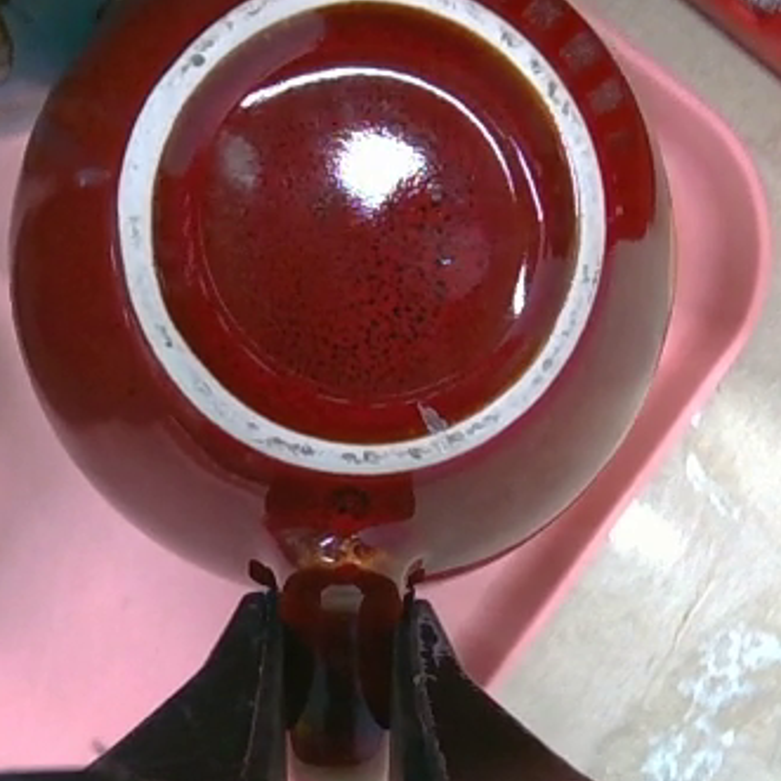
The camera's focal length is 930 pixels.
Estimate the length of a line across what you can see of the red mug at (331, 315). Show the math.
Actual size: about 8.4 cm
Endpoints: (45, 107), (577, 494)
Size in pixels = sqrt((577 - 45)^2 + (494 - 107)^2) = 658 px
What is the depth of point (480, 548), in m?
0.130
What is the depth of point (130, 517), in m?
0.132
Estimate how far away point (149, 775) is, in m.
0.078
